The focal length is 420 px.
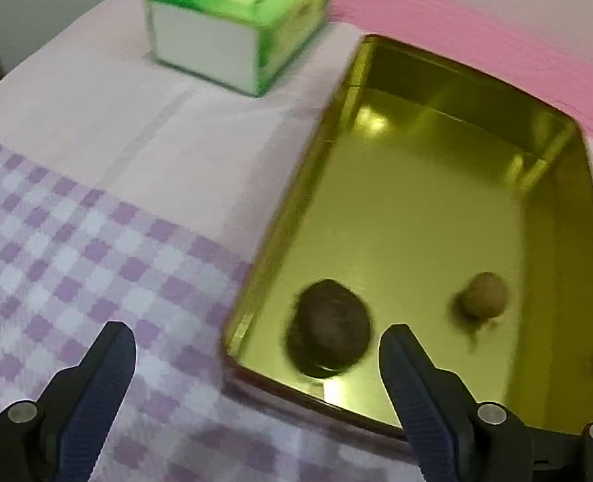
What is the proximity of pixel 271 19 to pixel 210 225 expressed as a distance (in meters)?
0.14

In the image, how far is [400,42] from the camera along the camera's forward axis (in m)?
0.26

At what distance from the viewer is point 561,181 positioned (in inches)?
10.21

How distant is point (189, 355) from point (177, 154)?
0.408 ft

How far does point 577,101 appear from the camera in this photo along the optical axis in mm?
341

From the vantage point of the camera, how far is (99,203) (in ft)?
0.72

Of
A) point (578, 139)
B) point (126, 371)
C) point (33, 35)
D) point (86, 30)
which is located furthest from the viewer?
point (33, 35)

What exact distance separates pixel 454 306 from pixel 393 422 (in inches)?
2.85

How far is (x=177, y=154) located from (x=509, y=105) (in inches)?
9.18

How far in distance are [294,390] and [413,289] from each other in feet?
0.34

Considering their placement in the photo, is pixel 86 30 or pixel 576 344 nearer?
pixel 576 344

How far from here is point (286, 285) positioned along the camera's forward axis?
0.21 metres

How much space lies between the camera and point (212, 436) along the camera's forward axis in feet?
0.56

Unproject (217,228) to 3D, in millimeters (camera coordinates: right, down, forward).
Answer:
(-42, -7, 219)

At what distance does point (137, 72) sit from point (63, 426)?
0.28 metres

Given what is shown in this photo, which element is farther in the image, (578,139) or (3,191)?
(578,139)

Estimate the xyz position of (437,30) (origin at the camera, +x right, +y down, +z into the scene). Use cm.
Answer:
(14.6, -20.6, 36.1)

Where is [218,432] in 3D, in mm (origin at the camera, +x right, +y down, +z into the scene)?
(-33, 87, 171)

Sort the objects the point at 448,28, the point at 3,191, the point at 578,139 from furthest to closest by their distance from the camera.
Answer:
the point at 448,28, the point at 578,139, the point at 3,191

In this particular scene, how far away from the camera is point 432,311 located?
0.21 metres

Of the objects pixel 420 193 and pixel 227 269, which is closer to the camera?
pixel 227 269

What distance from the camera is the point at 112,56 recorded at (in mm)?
290

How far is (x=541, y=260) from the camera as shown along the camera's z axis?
0.24 metres
